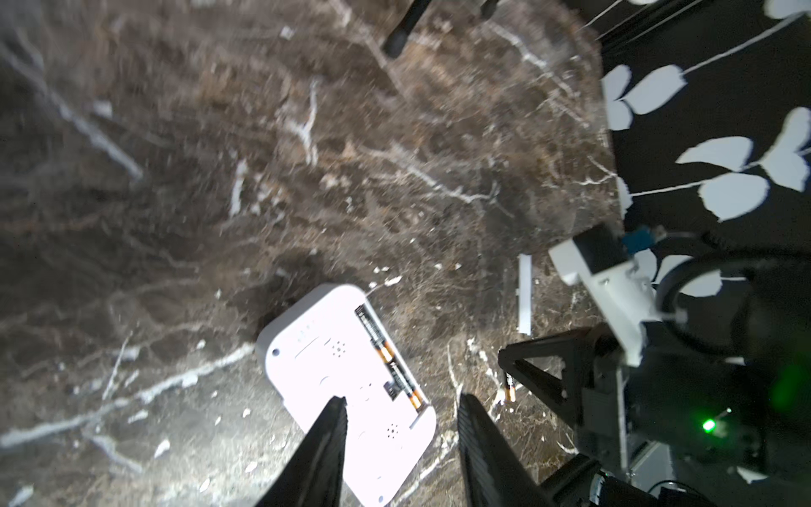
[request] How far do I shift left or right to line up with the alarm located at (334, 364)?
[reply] Left by 41mm.
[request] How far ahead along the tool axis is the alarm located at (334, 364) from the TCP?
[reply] Roughly 70mm.
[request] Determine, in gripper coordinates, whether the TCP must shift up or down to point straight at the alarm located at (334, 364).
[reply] Down.
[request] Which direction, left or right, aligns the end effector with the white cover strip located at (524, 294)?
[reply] Right.
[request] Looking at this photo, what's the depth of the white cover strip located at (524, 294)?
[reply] Roughly 373mm.
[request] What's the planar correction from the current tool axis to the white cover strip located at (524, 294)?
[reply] Right by 166mm, down by 133mm.
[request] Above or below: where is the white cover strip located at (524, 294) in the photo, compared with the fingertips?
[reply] Above.
